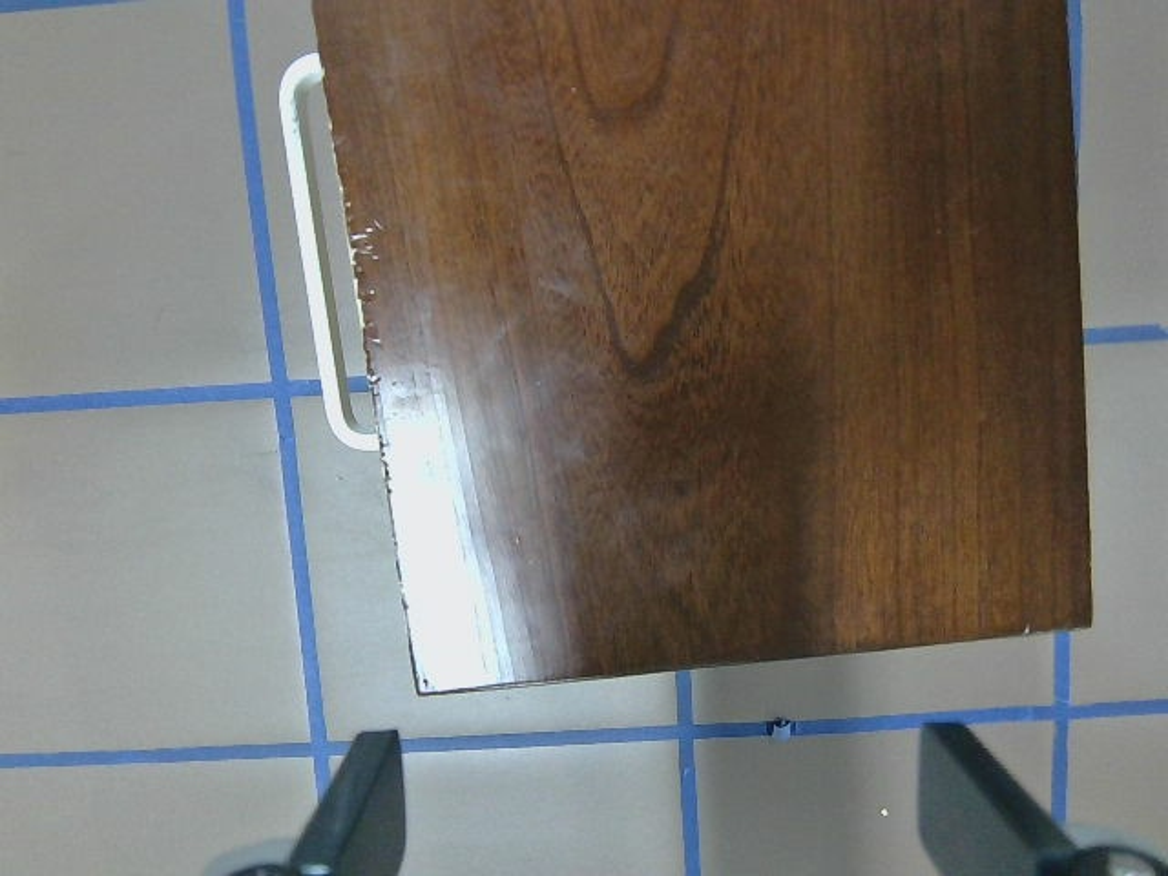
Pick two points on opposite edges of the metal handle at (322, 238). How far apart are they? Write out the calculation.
Real size ≈ 16.3 cm
Endpoints: (295, 62), (355, 448)
Size in the image = √((355 − 295)² + (448 − 62)²) = 391 px
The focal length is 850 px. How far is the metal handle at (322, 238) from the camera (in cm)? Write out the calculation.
Distance = focal length × real size ÷ size in the image = 850 × 16.3 ÷ 391 = 35.4 cm
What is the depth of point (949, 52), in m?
0.29
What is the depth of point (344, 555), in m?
0.54
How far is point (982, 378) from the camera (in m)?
0.30
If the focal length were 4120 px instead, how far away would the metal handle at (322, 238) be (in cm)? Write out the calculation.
Distance = focal length × real size ÷ size in the image = 4120 × 16.3 ÷ 391 = 171.8 cm
